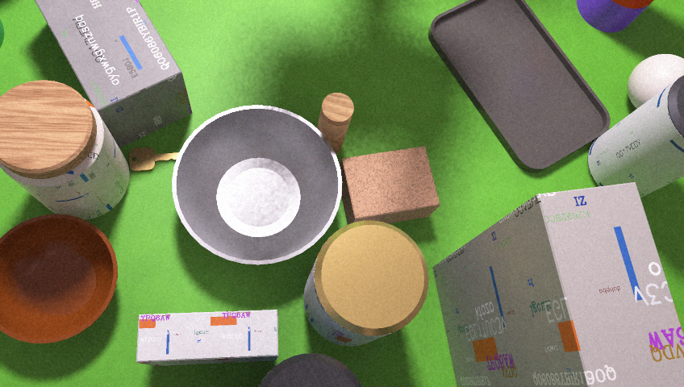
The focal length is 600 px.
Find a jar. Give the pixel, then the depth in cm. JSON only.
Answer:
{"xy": [60, 150], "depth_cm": 37.6}

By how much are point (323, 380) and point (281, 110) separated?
0.729 ft

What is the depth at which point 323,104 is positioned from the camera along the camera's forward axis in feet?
1.48

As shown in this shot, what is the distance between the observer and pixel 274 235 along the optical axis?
0.48 metres

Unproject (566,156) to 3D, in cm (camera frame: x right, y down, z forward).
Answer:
(20.2, -3.4, 53.7)

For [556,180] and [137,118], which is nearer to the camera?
[137,118]

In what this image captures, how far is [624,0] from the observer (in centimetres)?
54.9

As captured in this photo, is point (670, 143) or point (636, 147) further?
point (636, 147)

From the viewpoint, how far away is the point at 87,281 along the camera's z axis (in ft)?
1.49

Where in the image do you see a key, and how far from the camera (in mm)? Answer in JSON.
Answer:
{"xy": [148, 159], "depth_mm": 491}

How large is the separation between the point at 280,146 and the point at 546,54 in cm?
27.6

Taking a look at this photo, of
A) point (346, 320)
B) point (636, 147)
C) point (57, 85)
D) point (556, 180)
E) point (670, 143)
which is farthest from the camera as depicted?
point (556, 180)

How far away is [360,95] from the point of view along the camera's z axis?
538mm

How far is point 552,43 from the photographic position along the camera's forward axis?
1.874ft

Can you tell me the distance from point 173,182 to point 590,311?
300mm

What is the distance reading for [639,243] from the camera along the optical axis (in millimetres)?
306

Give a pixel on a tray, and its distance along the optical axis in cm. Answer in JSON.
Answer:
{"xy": [519, 81], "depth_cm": 56.0}

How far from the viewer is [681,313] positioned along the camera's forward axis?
513 millimetres

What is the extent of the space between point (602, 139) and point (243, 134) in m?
0.31

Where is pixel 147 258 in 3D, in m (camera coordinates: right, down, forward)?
(-0.153, 0.051, 0.470)

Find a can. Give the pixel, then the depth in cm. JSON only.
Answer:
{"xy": [365, 284], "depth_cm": 37.4}
